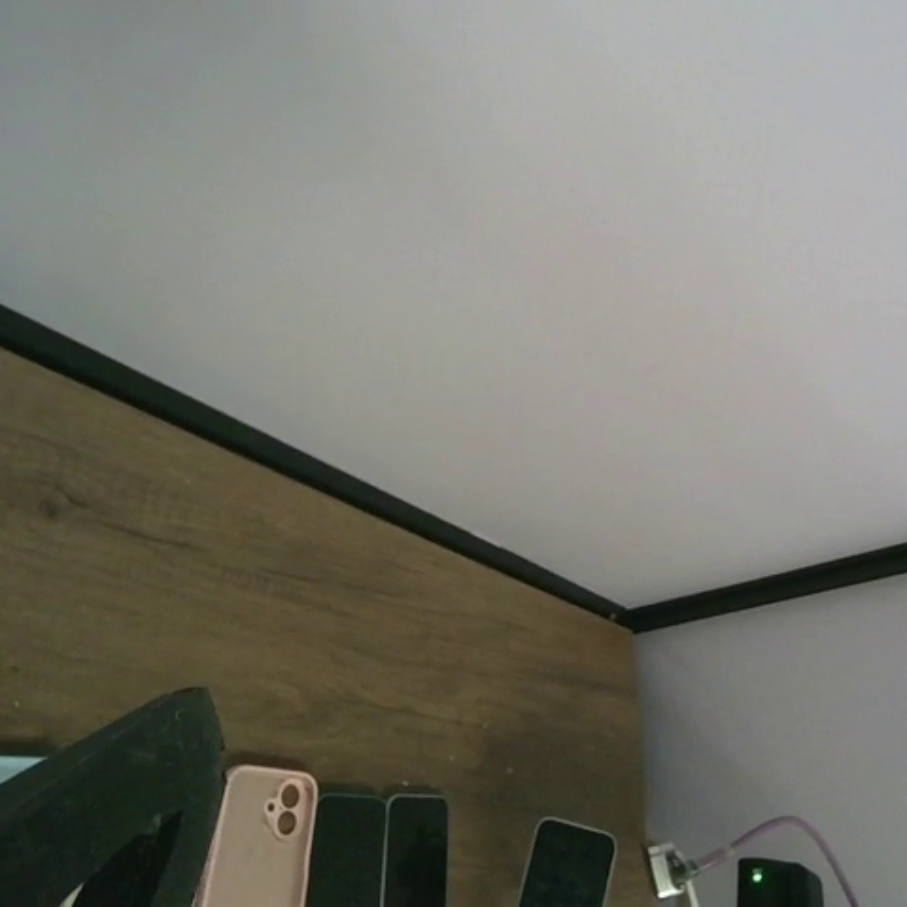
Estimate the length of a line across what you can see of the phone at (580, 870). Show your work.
Physical span ≈ 6.8 cm
Opposite edges: (529, 860), (609, 877)
Span in pixels = √((609 - 529)² + (877 - 860)²) = 82 px
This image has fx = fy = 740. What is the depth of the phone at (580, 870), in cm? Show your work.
Depth = focal length × physical span / span in pixels = 740 × 6.8 / 82 = 61.4 cm
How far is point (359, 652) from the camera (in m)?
0.634
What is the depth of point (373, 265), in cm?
47.5
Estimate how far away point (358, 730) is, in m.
0.607
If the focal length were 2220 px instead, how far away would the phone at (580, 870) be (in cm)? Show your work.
Depth = focal length × physical span / span in pixels = 2220 × 6.8 / 82 = 184.1 cm
